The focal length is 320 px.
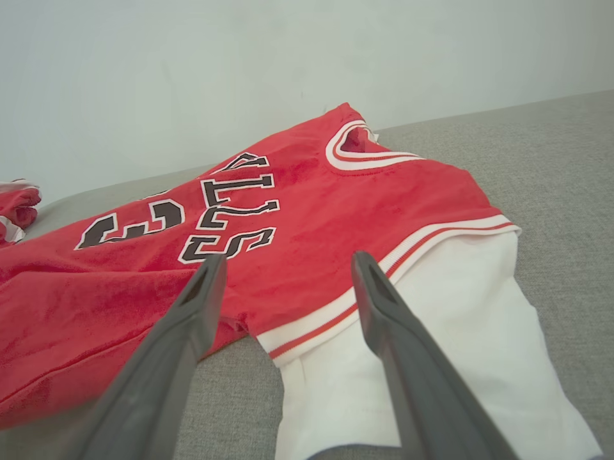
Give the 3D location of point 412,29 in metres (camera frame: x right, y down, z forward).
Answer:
(0.162, -0.306, 0.496)

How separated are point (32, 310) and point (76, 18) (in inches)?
24.92

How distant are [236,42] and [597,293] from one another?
59.3 centimetres

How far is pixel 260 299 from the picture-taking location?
0.180 metres

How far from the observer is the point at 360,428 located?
4.84 inches

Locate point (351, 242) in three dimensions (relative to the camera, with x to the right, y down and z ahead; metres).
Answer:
(0.029, 0.008, 0.203)

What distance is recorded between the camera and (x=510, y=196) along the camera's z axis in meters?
0.224

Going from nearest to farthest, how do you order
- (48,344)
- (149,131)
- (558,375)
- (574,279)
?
(558,375), (574,279), (48,344), (149,131)

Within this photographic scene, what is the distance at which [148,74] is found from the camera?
60.5cm

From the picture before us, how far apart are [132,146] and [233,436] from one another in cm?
70.9

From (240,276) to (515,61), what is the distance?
543 millimetres

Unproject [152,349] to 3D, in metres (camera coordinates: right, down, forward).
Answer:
(-0.036, 0.028, 0.071)

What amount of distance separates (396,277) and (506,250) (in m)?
0.062

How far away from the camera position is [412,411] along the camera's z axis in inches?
2.53

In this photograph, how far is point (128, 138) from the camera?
684mm

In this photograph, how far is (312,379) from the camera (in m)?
0.141

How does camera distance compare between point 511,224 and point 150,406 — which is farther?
point 511,224

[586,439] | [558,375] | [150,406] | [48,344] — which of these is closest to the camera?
[150,406]

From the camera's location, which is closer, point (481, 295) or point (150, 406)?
point (150, 406)

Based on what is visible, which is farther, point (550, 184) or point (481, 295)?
point (550, 184)

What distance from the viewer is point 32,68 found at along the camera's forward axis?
637 mm

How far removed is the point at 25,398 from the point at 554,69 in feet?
2.346

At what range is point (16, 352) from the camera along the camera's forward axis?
181 millimetres
